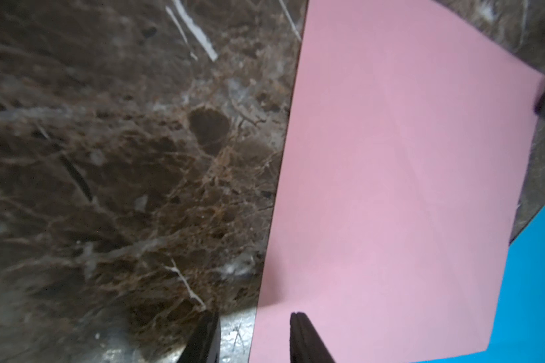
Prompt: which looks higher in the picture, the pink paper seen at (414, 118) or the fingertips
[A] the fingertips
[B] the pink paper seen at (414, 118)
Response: [B] the pink paper seen at (414, 118)

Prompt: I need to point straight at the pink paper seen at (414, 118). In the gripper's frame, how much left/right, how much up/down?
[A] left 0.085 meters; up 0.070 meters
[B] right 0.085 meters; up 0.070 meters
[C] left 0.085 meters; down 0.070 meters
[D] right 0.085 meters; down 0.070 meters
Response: [B] right 0.085 meters; up 0.070 meters

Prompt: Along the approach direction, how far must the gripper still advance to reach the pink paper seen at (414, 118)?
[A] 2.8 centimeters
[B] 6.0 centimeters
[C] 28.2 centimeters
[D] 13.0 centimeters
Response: [B] 6.0 centimeters

